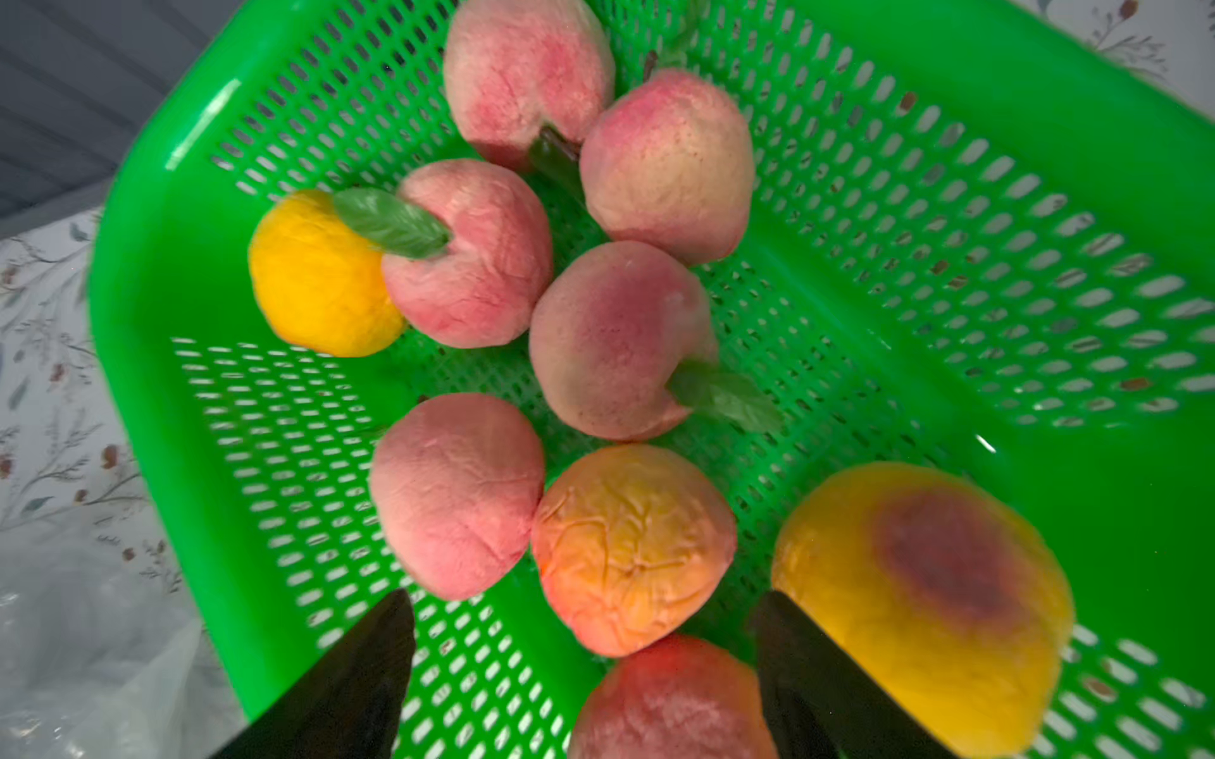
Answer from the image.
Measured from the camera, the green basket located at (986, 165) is 12 centimetres away.
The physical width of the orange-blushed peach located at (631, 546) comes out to 6 centimetres.
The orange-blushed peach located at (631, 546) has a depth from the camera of 13 centimetres.
